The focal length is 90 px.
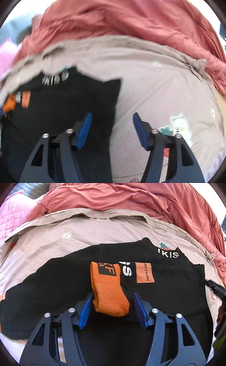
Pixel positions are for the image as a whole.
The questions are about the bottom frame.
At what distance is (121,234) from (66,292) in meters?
0.202

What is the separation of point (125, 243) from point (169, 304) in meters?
0.160

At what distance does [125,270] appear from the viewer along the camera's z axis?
0.148 m

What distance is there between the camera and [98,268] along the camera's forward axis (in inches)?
4.83

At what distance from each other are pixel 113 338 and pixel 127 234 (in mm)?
243

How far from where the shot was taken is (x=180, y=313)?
0.120 m

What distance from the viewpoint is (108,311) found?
0.301ft

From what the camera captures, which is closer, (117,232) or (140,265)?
(140,265)

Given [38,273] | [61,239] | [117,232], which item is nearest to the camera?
[38,273]

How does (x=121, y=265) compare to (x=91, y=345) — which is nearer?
(x=91, y=345)

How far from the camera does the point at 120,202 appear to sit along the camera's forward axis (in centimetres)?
25.8

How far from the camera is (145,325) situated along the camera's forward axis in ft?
0.203

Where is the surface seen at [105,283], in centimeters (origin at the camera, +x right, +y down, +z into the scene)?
(-0.9, 1.4, 11.3)

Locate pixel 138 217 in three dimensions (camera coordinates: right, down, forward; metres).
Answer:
(0.096, -0.206, 0.267)

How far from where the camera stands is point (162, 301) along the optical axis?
130 mm

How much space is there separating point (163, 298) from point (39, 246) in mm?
308

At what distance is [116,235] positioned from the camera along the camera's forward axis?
218 mm
